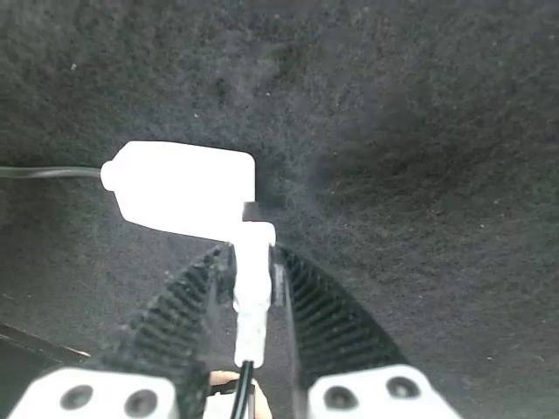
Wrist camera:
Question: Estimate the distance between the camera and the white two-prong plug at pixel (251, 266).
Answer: 12.2 cm

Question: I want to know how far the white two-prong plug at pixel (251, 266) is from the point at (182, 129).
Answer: 5.4 cm

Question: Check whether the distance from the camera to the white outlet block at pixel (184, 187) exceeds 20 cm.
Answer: Nope

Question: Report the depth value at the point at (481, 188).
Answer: 13.9 cm

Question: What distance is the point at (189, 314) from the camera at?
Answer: 9.6 cm

